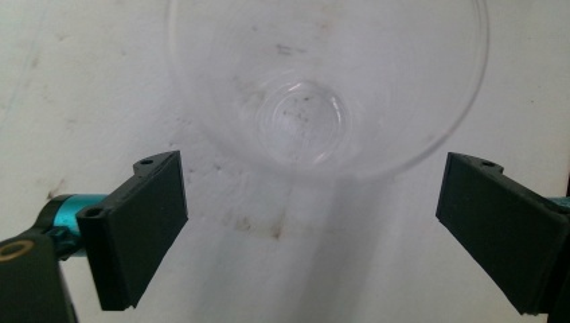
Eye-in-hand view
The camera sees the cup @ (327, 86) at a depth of 158 mm.
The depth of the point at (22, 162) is 152 mm.
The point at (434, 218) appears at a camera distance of 148 mm.
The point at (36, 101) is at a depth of 157 mm.
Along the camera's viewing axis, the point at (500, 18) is 165 mm out.
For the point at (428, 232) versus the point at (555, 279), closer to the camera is the point at (555, 279).
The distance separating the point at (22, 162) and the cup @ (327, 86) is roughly 167 mm.
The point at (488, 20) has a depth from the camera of 165 mm.
